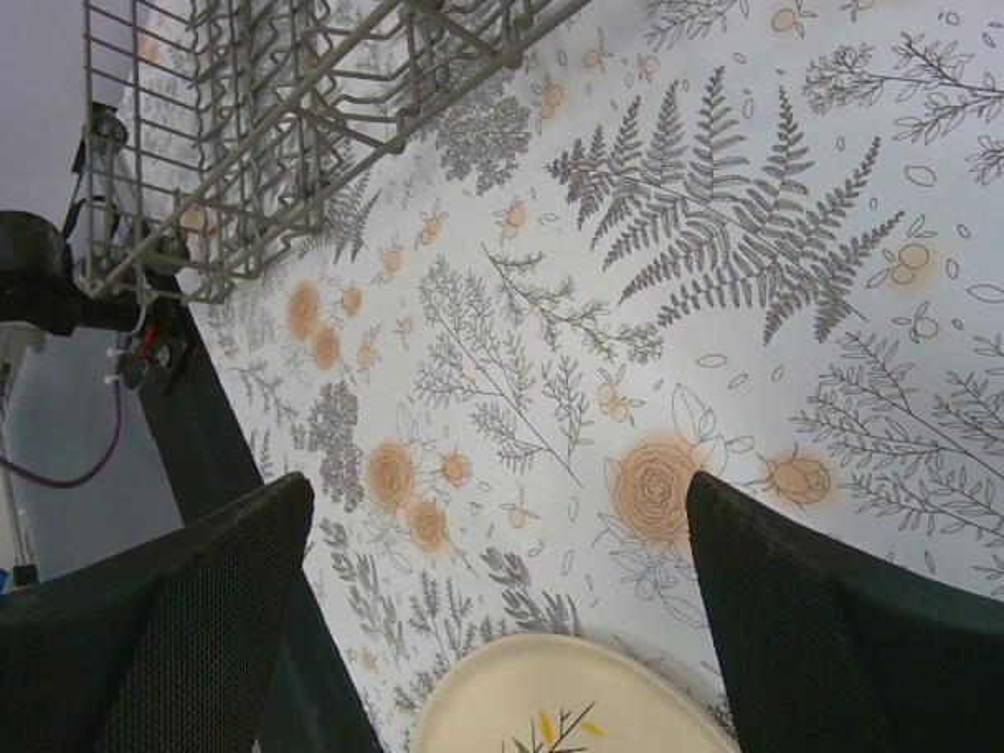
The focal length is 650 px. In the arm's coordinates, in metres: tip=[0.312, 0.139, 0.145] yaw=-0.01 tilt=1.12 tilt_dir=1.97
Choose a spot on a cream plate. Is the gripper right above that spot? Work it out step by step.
Cream plate: pixel (540, 714)
Going straight down, the gripper lands at: (721, 480)
Offset right in the picture ≈ -0.085 m
Offset up in the picture ≈ -0.105 m
Picture right, in the arm's axes = (cos(yaw), sin(yaw)) = (cos(-0.01), sin(-0.01)) = (1.000, -0.010)
Picture up, in the arm's axes = (-sin(yaw), cos(yaw)) = (0.010, 1.000)
Move = offset right · picture right + offset up · picture up = -0.085 · (1.000, -0.010) + (-0.105) · (0.010, 1.000) = (-0.086, -0.104) m
Goal = tip + move = (0.312, 0.139) + (-0.086, -0.104) = (0.226, 0.035) m
Length of the move = √((-0.086)² + (-0.104)²) = 0.135 m
Lined up (within 0.02 m)? 0.135 ≥ 0.02, so no
